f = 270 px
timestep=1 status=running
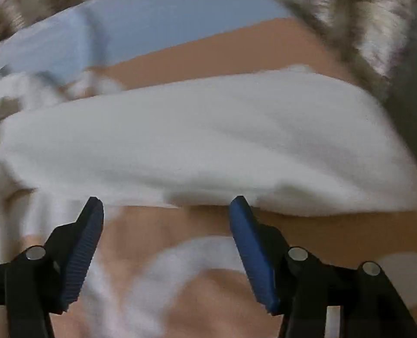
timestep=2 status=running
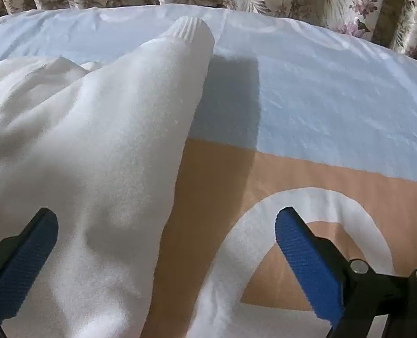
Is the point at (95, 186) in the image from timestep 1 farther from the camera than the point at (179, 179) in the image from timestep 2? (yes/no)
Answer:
no
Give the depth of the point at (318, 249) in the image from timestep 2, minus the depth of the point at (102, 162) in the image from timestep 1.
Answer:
-7.4 cm
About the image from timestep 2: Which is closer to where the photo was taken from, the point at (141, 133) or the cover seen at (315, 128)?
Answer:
the point at (141, 133)
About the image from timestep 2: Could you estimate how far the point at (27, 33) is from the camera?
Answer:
31.1 cm
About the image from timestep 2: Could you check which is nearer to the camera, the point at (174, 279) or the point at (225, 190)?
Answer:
the point at (174, 279)
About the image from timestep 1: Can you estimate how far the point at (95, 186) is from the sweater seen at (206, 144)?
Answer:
7.4 cm
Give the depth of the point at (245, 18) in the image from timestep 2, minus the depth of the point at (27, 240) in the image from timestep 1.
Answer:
18.0 cm
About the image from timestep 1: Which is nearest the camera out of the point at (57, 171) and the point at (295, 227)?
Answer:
the point at (295, 227)
